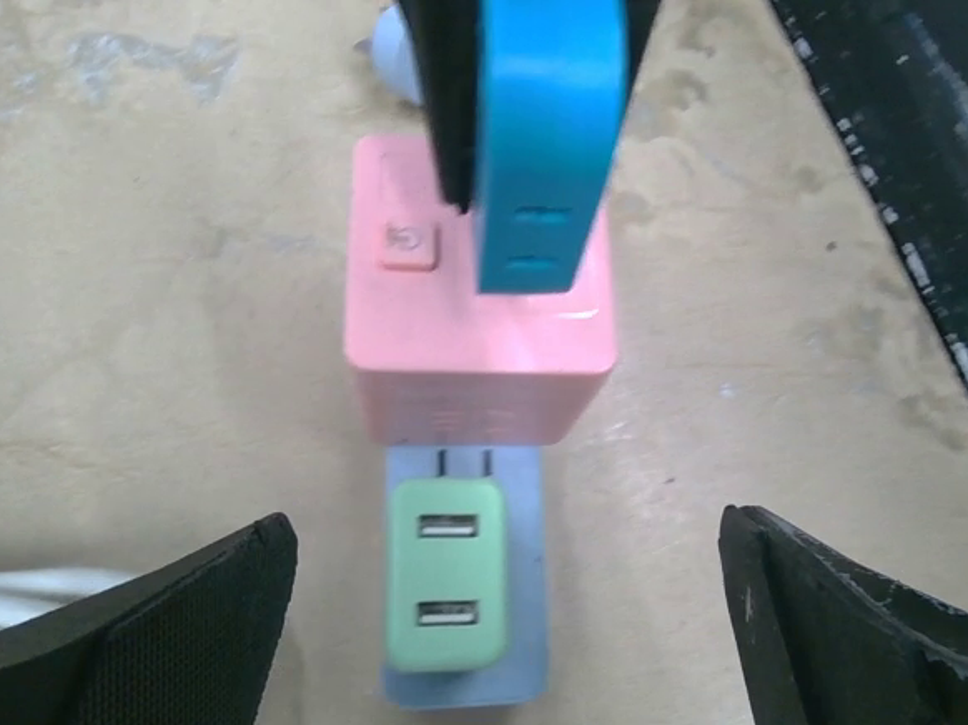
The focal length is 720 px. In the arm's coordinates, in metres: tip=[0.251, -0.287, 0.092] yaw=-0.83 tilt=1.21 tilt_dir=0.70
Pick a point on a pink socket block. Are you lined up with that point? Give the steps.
Pink socket block: at (479, 366)
Spot straight below the gripper: (515, 527)
Gap right in the image ≈ -0.011 m
Gap up in the image ≈ 0.031 m
Image right, in the arm's axes = (cos(yaw), sin(yaw)) = (cos(-0.83), sin(-0.83)) = (0.675, -0.738)
Image up, in the arm's axes = (-sin(yaw), cos(yaw)) = (0.738, 0.675)
Move = gap right × image right + gap up × image up = -0.011 × (0.675, -0.738) + 0.031 × (0.738, 0.675) = (0.015, 0.029) m
New position = tip + move = (0.251, -0.287) + (0.015, 0.029) = (0.266, -0.258) m
Distance to move = √(0.015² + 0.029²) = 0.033 m
Lined up (within 0.02 m)? 0.033 ≥ 0.02, so no
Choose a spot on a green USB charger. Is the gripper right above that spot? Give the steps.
Green USB charger: at (444, 602)
Spot straight below the gripper: (515, 527)
Gap right in the image ≈ -0.014 m
Gap up in the image ≈ -0.015 m
Image right, in the arm's axes = (cos(yaw), sin(yaw)) = (cos(-0.83), sin(-0.83)) = (0.675, -0.738)
Image up, in the arm's axes = (-sin(yaw), cos(yaw)) = (0.738, 0.675)
Move = gap right × image right + gap up × image up = -0.014 × (0.675, -0.738) + (-0.015) × (0.738, 0.675) = (-0.021, 0.000) m
New position = tip + move = (0.251, -0.287) + (-0.021, 0.000) = (0.230, -0.287) m
Distance to move = √((-0.021)² + 0.000²) = 0.021 m
Lined up (within 0.02 m)? 0.021 ≥ 0.02, so no
